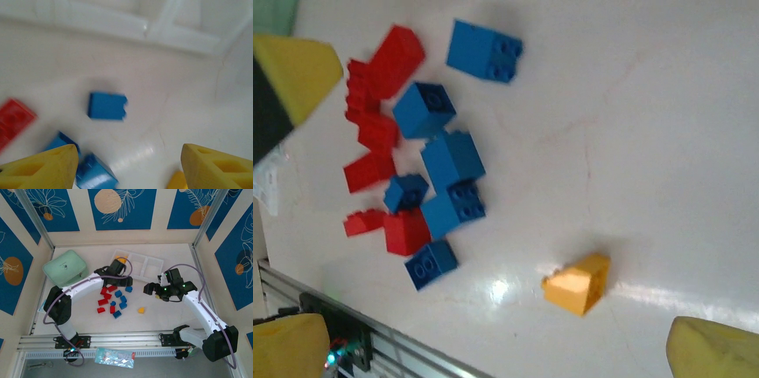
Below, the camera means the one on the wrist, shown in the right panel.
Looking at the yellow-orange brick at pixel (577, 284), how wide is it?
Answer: 42 millimetres
